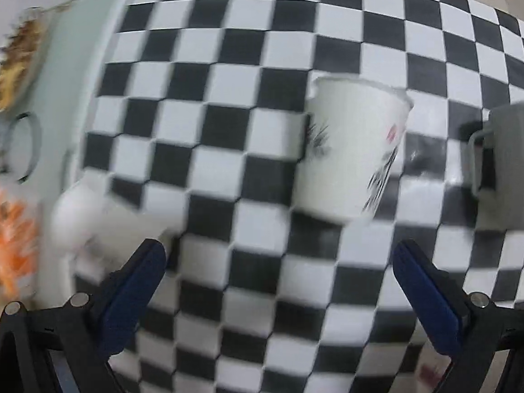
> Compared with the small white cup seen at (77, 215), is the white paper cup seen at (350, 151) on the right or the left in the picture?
Right
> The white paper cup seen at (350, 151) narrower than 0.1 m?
Yes
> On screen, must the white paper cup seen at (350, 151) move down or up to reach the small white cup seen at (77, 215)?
Down
